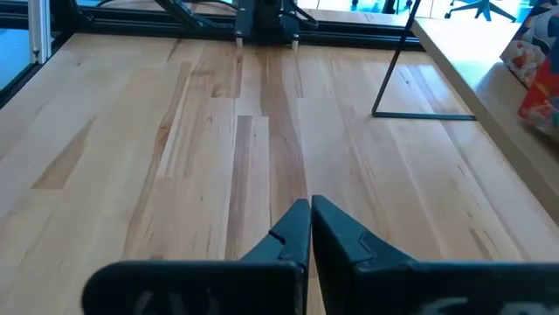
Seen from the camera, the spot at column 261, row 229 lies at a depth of 296 mm.
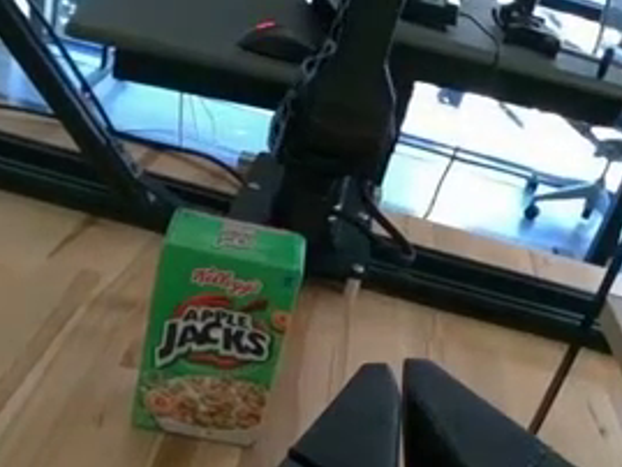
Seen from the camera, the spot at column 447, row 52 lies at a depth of 990 mm.
